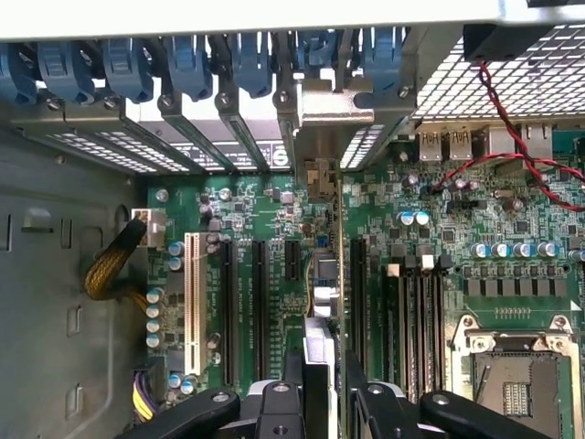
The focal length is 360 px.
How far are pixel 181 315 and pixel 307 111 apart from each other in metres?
0.165

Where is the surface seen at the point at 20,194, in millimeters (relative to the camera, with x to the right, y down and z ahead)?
(-108, -12, 142)

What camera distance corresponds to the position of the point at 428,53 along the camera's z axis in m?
0.124

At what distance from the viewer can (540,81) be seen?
148 millimetres

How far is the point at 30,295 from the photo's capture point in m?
0.147

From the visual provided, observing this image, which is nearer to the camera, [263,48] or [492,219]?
[263,48]

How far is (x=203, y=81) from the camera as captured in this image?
4.50 inches

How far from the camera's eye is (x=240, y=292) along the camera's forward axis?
23.1 cm

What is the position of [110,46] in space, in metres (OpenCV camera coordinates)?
(-0.056, -0.055, 0.111)

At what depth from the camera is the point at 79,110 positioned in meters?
0.126

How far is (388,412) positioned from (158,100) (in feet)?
0.400

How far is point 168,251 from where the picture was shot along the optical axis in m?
0.233

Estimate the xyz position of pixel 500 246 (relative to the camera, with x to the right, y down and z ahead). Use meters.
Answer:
(0.127, 0.014, 0.217)

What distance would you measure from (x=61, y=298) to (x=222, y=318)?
0.303ft

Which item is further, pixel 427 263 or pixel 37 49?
pixel 427 263

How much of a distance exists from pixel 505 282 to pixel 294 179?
0.145 m

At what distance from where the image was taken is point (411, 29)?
10.7 cm

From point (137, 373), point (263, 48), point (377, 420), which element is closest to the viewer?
point (377, 420)

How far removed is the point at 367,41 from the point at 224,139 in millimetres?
78

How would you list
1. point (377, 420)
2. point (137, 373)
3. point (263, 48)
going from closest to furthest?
point (377, 420), point (263, 48), point (137, 373)

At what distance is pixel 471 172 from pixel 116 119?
20.1 cm

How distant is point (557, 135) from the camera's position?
21.5 centimetres
